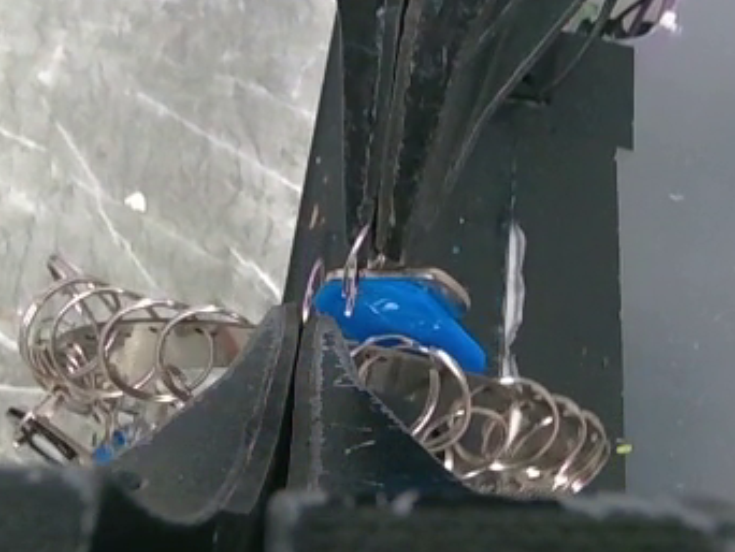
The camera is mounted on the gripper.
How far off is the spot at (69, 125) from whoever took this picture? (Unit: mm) 383
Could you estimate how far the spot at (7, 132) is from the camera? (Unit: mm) 377
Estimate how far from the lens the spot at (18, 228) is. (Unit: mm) 361
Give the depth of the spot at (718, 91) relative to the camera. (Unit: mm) 446
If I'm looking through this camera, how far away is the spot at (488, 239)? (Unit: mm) 390
